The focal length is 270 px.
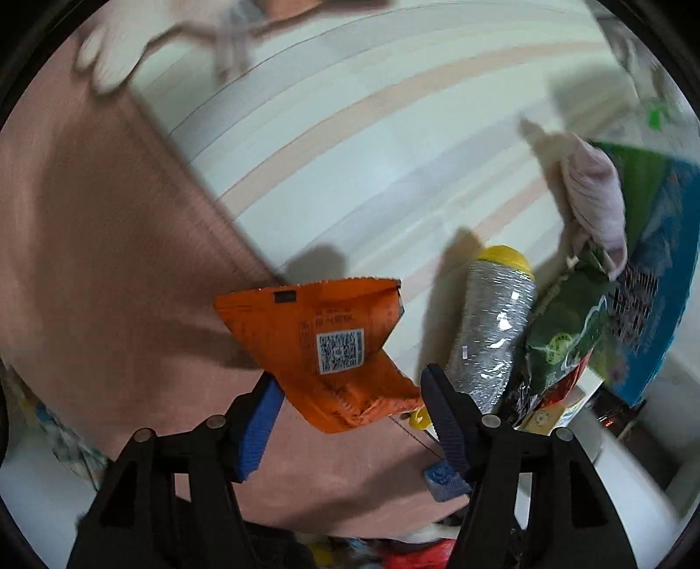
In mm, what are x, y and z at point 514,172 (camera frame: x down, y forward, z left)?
(-75, 132, -101)

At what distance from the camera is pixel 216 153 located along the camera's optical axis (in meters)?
0.098

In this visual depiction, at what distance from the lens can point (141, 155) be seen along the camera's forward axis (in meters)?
0.086

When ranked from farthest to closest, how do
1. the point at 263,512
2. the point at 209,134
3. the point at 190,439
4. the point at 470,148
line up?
the point at 263,512
the point at 470,148
the point at 209,134
the point at 190,439

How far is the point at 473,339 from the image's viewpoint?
139 mm

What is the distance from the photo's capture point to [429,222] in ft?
0.437

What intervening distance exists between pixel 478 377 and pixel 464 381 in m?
0.011

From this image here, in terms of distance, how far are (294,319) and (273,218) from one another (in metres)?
0.051

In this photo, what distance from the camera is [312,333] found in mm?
94

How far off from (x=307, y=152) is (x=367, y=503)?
0.938 ft

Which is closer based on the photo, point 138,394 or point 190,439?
point 190,439

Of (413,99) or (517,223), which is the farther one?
(517,223)

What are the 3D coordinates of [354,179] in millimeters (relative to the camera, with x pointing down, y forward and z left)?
(-53, 117, -2)

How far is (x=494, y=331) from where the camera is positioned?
139 mm

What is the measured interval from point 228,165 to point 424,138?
94 mm

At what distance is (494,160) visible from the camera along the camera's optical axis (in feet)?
0.414

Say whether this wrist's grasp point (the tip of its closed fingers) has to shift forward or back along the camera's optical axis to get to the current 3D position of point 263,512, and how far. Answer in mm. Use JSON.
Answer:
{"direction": "forward", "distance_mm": 43}

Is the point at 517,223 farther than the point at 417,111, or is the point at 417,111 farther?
the point at 517,223

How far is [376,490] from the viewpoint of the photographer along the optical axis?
0.195 meters

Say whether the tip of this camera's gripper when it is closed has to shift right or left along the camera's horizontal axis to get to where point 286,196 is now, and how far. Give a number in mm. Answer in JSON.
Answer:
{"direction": "left", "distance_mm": 28}

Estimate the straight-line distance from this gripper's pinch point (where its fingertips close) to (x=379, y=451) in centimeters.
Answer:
8.5

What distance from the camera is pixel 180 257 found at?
4.29 inches

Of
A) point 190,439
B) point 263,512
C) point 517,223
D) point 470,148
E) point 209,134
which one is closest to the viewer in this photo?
point 190,439

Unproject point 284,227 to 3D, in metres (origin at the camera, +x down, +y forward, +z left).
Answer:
(-0.030, 0.118, 0.030)

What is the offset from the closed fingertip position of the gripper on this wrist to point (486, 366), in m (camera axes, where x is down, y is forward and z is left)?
(0.010, 0.019, -0.085)

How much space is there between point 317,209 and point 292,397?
81 millimetres

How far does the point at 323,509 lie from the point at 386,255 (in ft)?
0.757
